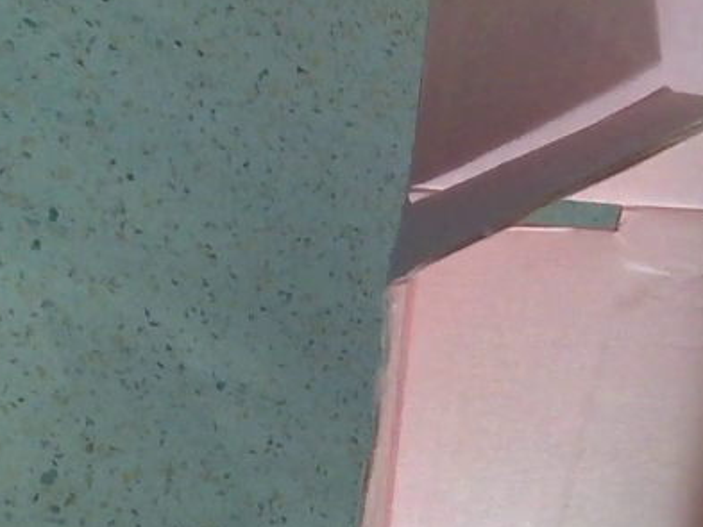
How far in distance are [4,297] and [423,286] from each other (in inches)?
5.93

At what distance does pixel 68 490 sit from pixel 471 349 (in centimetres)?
14.8

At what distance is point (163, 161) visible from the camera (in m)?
0.256

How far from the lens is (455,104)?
0.376ft

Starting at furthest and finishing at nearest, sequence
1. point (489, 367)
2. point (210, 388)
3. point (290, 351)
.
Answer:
1. point (290, 351)
2. point (210, 388)
3. point (489, 367)

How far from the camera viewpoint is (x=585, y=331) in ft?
0.427

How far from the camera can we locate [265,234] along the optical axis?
0.271 meters

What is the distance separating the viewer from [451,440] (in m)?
0.138

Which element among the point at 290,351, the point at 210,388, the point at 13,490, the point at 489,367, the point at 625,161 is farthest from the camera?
the point at 290,351

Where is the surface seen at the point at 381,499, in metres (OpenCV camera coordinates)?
(0.006, 0.050, 0.144)

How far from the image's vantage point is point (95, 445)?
8.68 inches

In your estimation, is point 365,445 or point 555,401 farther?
point 365,445

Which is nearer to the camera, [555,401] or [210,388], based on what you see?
[555,401]

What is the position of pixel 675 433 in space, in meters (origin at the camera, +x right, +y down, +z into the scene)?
(0.066, 0.034, 0.137)

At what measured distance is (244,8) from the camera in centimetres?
29.1

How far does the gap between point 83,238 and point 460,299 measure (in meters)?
0.153

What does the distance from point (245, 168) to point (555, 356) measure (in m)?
0.171

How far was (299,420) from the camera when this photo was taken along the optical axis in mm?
261

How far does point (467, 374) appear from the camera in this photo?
13.3cm

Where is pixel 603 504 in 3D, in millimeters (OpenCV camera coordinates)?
(54, 51, 143)

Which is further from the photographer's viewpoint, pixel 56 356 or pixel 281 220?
pixel 281 220

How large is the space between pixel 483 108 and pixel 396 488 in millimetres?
78
